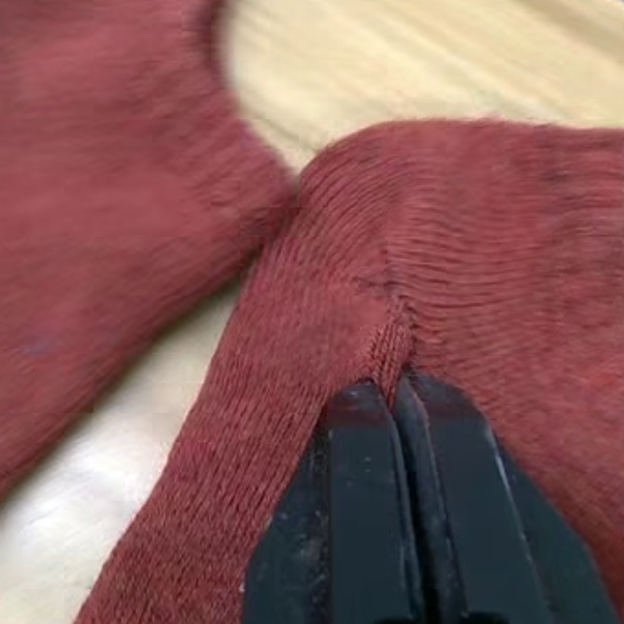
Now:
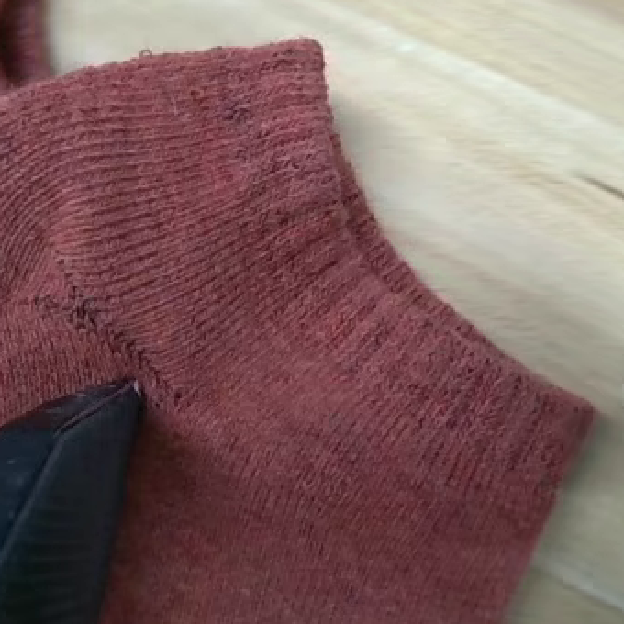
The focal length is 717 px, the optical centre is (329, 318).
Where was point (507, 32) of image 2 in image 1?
out of view
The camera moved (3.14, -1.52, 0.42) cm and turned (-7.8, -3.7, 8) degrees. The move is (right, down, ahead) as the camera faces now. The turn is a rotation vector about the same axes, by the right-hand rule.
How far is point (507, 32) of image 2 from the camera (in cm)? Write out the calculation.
In image 1: out of view, so can't triangulate
Estimated depth: about 12.1 cm
